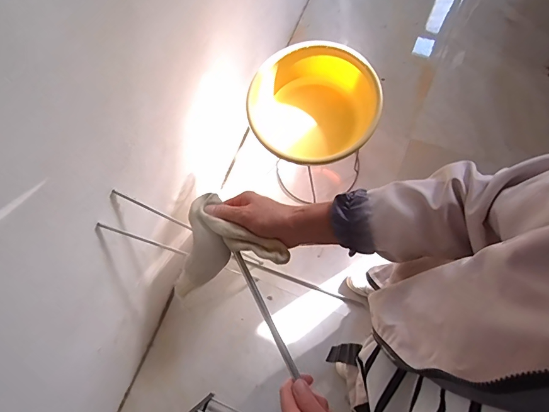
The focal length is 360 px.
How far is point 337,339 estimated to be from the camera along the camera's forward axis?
1.33 metres

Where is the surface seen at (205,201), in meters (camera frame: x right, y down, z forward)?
(-0.094, -0.006, 0.494)

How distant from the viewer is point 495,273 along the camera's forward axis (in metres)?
0.25

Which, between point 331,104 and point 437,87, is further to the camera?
point 437,87

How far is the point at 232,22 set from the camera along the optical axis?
46.28 inches

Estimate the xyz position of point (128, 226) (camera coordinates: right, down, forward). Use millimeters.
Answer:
(-400, 55, 996)

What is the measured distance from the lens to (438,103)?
161.4cm

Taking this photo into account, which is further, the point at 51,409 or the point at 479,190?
the point at 51,409

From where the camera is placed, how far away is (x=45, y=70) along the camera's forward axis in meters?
0.75

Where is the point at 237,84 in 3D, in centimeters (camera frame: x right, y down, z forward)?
(-14.6, -47.5, 141.5)

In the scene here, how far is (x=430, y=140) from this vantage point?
1.61 meters

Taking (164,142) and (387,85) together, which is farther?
(387,85)

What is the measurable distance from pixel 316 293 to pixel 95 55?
1.06 m

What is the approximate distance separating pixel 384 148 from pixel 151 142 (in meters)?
1.02

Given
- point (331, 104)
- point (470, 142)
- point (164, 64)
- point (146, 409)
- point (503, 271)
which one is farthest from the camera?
point (470, 142)

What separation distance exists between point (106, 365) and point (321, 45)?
1.19 meters

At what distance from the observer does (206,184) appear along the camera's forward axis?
1525mm

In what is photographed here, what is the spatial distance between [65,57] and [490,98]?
1562mm

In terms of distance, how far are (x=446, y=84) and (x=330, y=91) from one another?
76.7 centimetres

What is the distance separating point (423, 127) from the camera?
1600 mm

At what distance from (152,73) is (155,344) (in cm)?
100.4

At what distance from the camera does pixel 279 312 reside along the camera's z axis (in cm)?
142.1

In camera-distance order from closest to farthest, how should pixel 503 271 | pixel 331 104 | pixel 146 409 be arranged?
pixel 503 271, pixel 331 104, pixel 146 409
